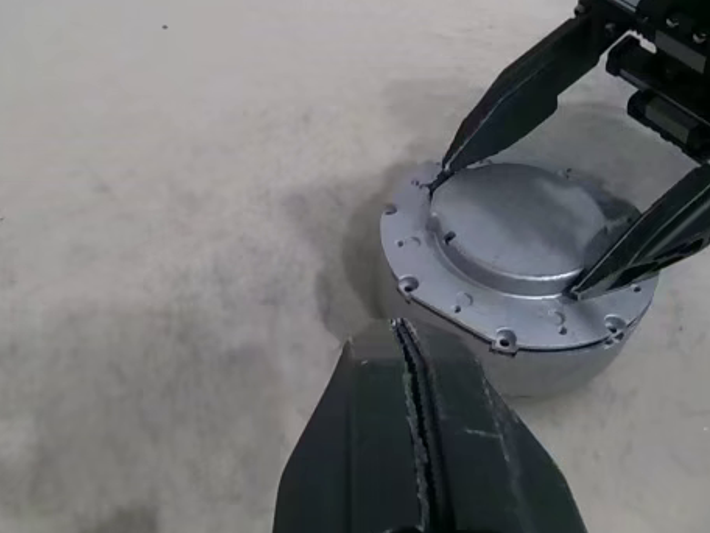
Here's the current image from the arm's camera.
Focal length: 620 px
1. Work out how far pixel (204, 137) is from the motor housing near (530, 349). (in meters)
~0.184m
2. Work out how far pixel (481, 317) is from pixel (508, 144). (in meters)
~0.073m
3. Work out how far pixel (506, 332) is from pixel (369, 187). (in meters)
~0.109m
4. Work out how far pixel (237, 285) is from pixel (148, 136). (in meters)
~0.104m
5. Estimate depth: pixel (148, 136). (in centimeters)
Depth: 28.8cm.
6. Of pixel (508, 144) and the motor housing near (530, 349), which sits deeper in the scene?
Pixel (508, 144) sits farther back.
